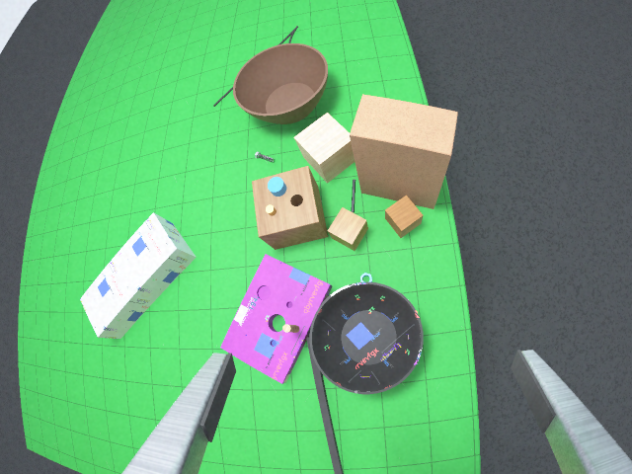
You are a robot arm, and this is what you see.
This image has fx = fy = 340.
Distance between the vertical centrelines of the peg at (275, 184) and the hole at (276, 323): 14.8 centimeters
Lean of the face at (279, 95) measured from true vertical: 90°
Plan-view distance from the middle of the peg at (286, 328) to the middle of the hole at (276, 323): 2.4 centimeters
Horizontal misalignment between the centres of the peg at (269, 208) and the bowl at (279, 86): 19.8 centimeters
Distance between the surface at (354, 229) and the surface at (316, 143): 11.3 centimeters
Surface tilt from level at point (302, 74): 59°
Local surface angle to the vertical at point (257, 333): 90°
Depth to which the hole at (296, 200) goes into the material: 2.6 centimeters
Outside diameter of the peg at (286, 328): 0.9 centimeters
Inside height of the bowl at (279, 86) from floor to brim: 5.9 centimeters
